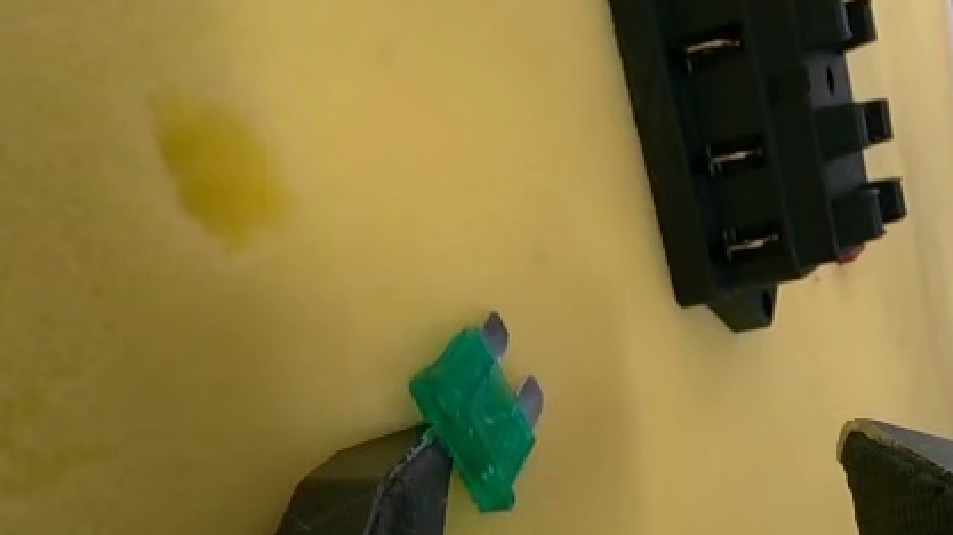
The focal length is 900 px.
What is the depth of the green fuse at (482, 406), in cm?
9.7
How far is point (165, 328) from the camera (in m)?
0.074
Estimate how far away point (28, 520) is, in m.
0.064
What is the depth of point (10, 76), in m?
0.066
